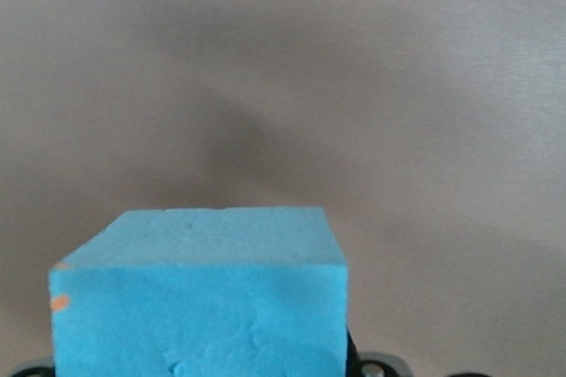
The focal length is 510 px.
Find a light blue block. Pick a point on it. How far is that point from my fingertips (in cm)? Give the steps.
Where the fingertips would meet: pixel (220, 319), depth ≈ 16.4 cm
Light blue block: pixel (199, 319), depth ≈ 10.1 cm
Ahead = object depth - fingertip depth = 10.1 - 16.4 = -6.3 cm
Right of the fingertips ≈ 0.0 cm
Down from the fingertips ≈ -2.3 cm
Distance = √(ahead² + right² + down²) = √((-6.3)² + 0.0² + (-2.3)²) = 6.7 cm
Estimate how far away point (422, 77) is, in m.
0.250
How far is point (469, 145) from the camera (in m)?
0.249
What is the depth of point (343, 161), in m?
0.268
